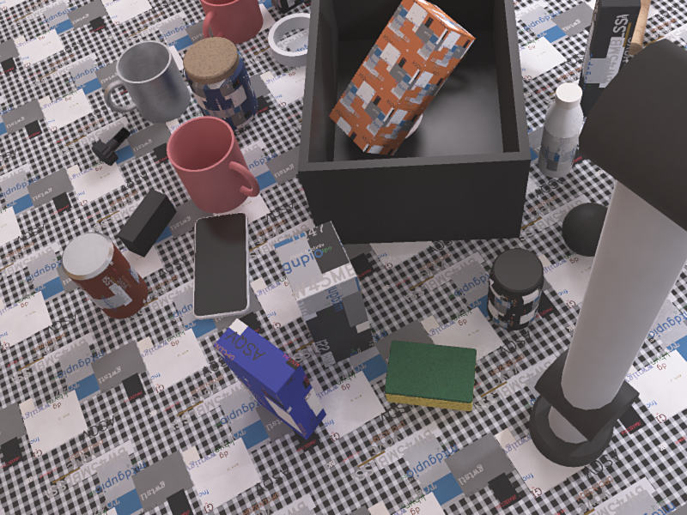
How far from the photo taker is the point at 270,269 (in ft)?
3.20

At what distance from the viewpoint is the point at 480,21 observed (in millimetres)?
1111

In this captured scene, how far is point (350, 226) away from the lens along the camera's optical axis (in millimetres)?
937

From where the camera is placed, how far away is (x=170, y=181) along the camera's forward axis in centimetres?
107.0

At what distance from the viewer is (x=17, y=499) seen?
34.20 inches

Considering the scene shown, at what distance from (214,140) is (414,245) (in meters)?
0.32

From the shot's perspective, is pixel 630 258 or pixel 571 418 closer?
pixel 630 258

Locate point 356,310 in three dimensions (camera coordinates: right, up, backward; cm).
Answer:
(1.5, -5.8, -80.1)

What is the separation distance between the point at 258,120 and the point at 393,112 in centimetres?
26.6

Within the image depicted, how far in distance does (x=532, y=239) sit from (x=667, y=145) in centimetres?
63.3

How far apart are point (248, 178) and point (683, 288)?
0.56 meters

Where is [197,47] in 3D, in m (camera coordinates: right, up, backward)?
(-0.206, 0.295, -1.030)

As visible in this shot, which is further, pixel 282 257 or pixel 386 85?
pixel 386 85

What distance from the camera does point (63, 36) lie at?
1254 millimetres

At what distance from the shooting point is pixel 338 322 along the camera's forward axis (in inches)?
31.81

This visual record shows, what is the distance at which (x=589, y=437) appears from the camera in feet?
2.25

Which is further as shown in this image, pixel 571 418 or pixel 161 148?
pixel 161 148

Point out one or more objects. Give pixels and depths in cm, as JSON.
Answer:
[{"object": "block", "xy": [147, 222], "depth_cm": 98.8}]
